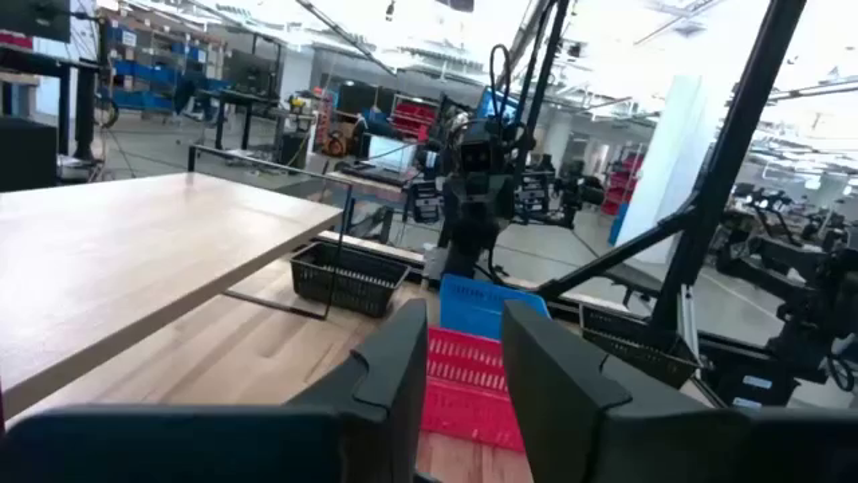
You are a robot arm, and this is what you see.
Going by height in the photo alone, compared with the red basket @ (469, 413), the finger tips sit higher.
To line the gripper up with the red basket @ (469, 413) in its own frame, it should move 2 cm right and 22 cm down.
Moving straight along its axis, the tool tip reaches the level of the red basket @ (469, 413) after 22 cm.
